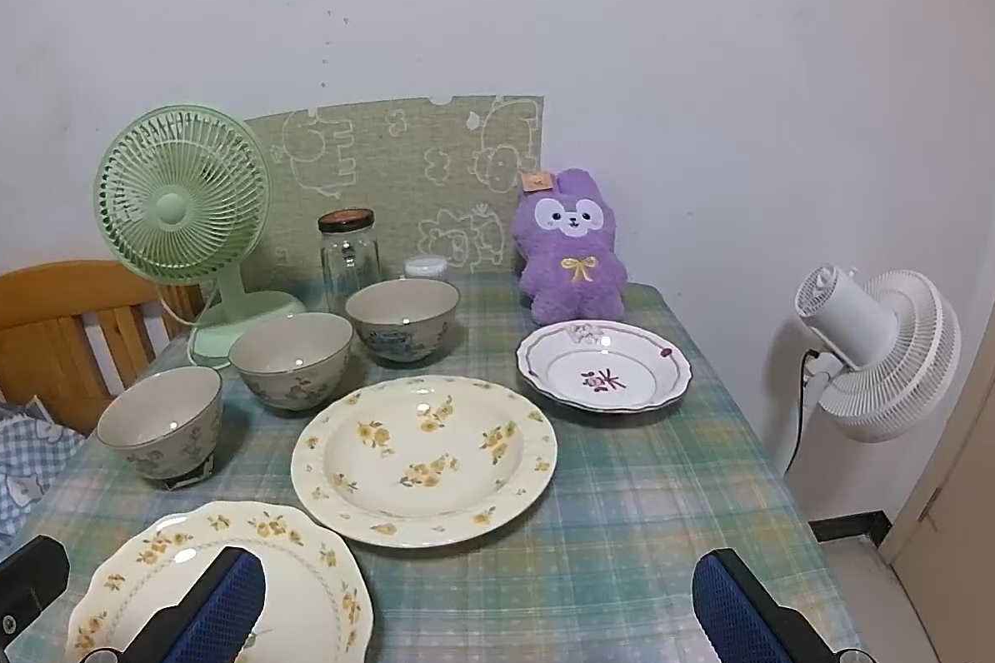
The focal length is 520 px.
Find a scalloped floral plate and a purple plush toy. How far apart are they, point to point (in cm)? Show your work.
Scalloped floral plate: at (420, 460), depth: about 41.9 cm
Purple plush toy: at (563, 231), depth: about 60.4 cm
Gap in the image plane: about 30.1 cm
Depth gap = 60.4 - 41.9 = 18.5 cm
Straight-line distance = sqrt(gap in the image plane^2 + depth gap^2) = sqrt(30.1^2 + 18.5^2) = 35.3 cm
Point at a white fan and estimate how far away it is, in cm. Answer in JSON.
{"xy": [892, 332], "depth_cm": 56.3}
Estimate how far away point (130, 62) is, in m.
0.521
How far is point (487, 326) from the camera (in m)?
0.629
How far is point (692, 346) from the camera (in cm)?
58.3
